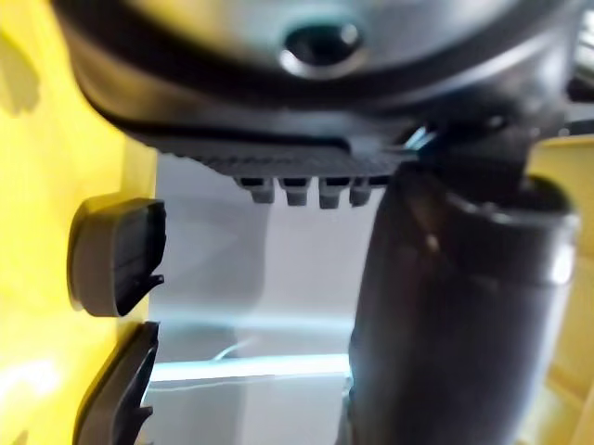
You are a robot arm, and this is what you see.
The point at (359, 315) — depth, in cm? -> About 6.8 cm.
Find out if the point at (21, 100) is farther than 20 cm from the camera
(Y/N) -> N
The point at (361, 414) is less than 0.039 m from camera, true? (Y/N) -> N
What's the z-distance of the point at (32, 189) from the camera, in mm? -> It's roughly 130 mm from the lens.
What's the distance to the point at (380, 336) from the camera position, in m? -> 0.060 m from the camera.
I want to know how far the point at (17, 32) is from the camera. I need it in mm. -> 107 mm or so.
